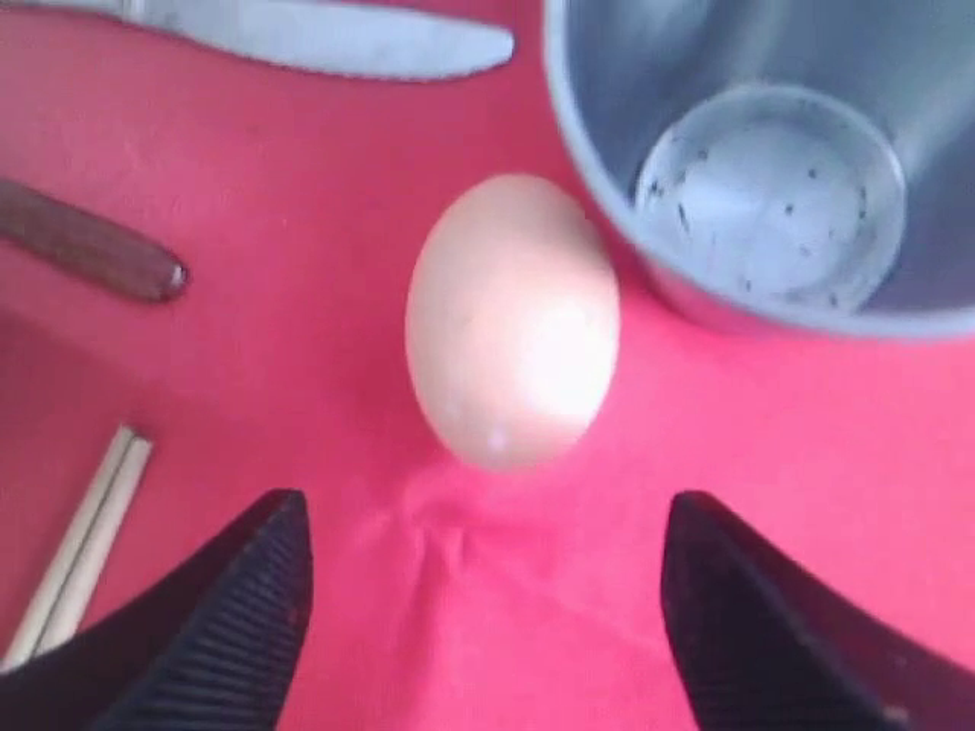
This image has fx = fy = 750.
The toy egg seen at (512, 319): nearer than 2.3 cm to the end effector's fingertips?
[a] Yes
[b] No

b

